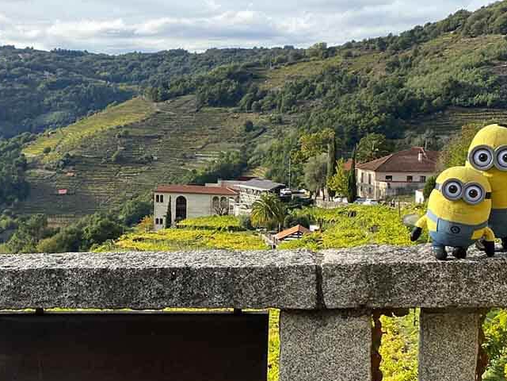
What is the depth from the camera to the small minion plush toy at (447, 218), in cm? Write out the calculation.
Opposite edges: (462, 165), (462, 259)
Physical size parallel to the image plane ~ 30.6 cm
Size in pixels = 259 - 165 = 94 px
Focal length ~ 820 px
Depth = focal length * physical size / size in pixels = 820 * 30.6 / 94 = 266.9 cm
